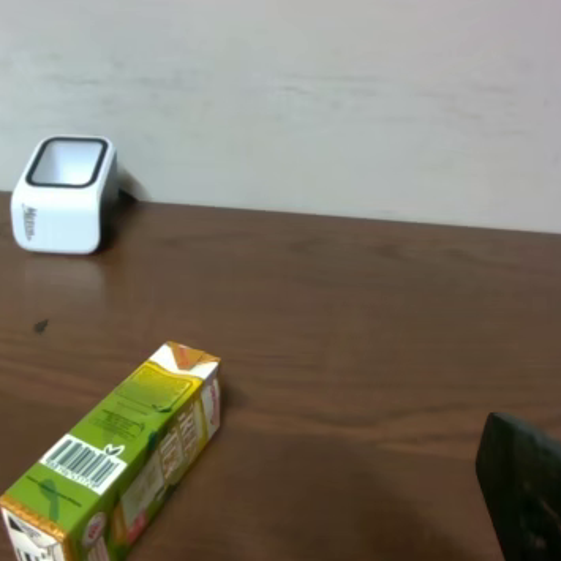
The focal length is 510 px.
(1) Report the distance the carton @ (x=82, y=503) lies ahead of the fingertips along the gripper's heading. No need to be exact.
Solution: 0.08 meters
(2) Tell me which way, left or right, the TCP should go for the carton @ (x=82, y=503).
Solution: left
